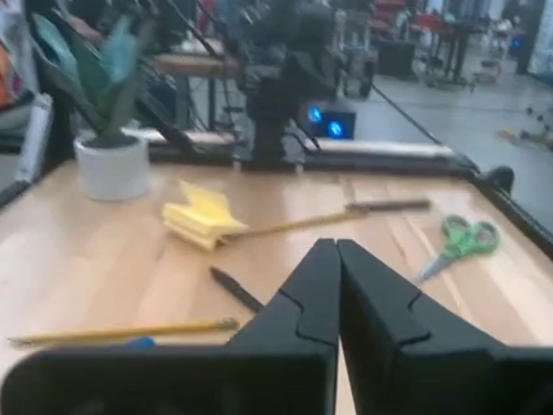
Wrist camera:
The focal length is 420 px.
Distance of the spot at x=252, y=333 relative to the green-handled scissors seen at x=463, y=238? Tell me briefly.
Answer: I'd say 54.2 cm.
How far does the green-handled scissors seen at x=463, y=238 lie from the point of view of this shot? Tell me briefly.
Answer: I'd estimate 54.4 cm.
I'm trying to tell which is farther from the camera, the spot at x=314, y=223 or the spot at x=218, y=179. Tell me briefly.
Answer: The spot at x=218, y=179.
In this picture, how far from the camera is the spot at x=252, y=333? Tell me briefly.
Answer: I'd estimate 6.3 cm.
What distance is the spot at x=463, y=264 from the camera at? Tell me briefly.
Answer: About 50.1 cm.
